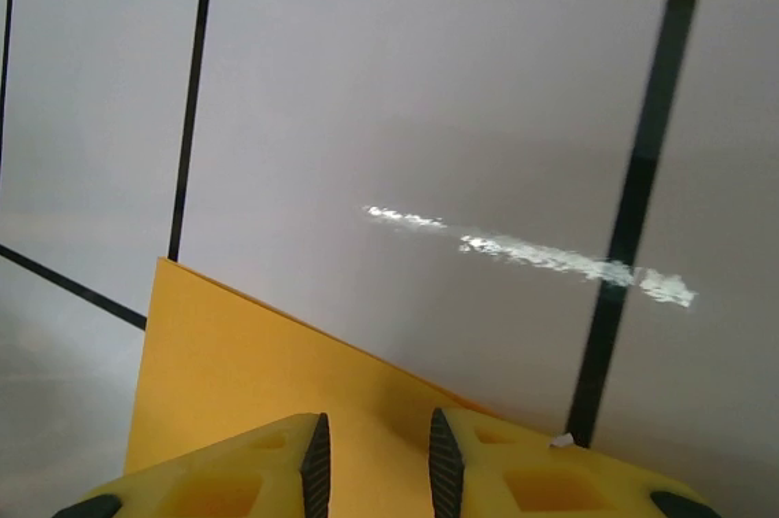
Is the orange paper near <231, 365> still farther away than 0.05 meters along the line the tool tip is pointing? no
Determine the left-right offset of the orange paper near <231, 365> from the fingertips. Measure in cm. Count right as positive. -3.4
